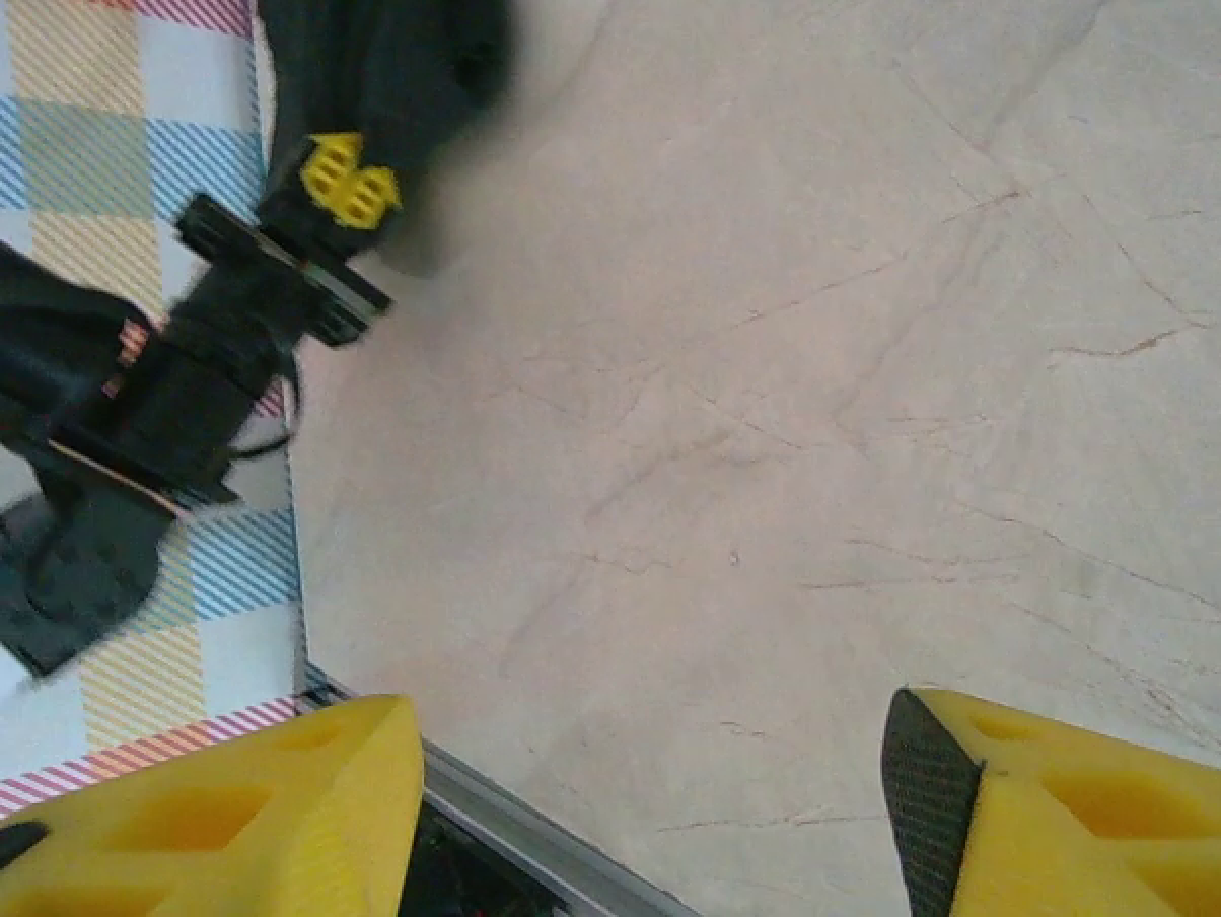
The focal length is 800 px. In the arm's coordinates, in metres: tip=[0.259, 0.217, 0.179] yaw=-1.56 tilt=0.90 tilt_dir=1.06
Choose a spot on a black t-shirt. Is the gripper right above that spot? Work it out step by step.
Black t-shirt: pixel (386, 35)
Spot straight below the gripper: (1130, 533)
Gap right in the picture ≈ -0.319 m
Gap up in the picture ≈ 0.217 m
Picture right, in the arm's axes = (cos(yaw), sin(yaw)) = (cos(-1.56), sin(-1.56)) = (0.011, -1.000)
Picture up, in the arm's axes = (-sin(yaw), cos(yaw)) = (1.000, 0.011)
Move = gap right * picture right + gap up * picture up = -0.319 * (0.011, -1.000) + 0.217 * (1.000, 0.011) = (0.213, 0.321) m
Target = tip + move = (0.259, 0.217) + (0.213, 0.321) = (0.472, 0.538) m
Length of the move = sqrt(0.213^2 + 0.321^2) = 0.385 m
Lined up (within 0.02 m)? 0.385 >= 0.02, so no
